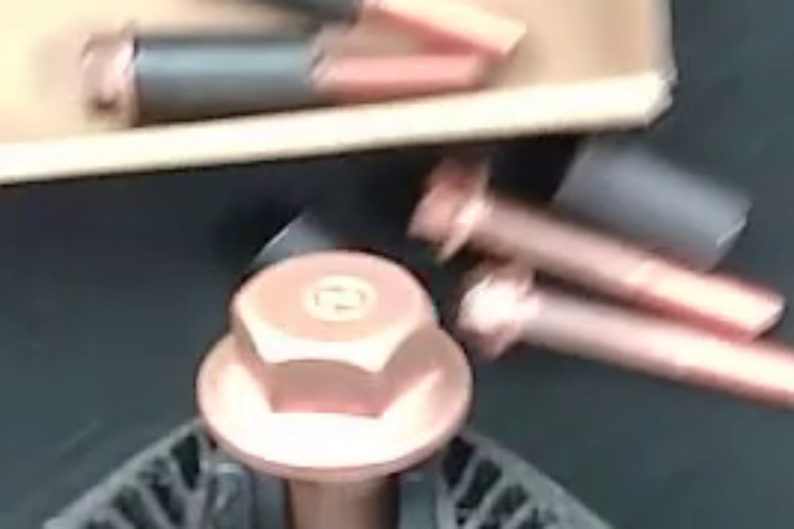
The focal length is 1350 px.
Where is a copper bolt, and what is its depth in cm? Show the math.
Position in the image: (456, 212)
Edge pixels: (421, 200), (777, 319)
Size in pixels = √((777 − 421)² + (319 − 200)²) = 375 px
Real size ≈ 7.4 cm
Depth = focal length × real size ÷ size in pixels = 1350 × 7.4 ÷ 375 = 26.6 cm
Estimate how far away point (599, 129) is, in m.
0.26
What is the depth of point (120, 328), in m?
0.26
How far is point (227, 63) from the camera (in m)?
0.24
